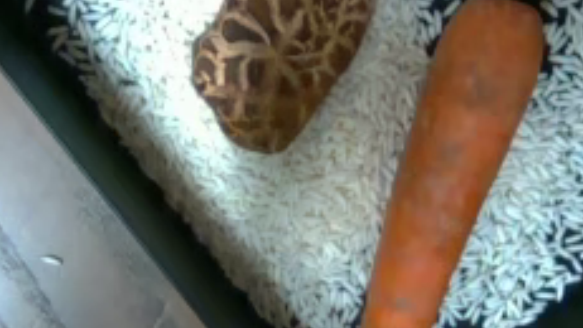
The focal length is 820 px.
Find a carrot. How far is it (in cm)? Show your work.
Pixel: (488, 51)
Endpoints: (391, 199), (471, 229)
Size in the image = √((471 − 391)² + (229 − 199)²) = 85 px
Real size ≈ 2.5 cm
Depth = focal length × real size / size in the image = 820 × 2.5 / 85 = 24.1 cm
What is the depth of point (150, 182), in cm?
25.5
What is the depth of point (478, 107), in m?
0.223
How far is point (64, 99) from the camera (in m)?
0.248
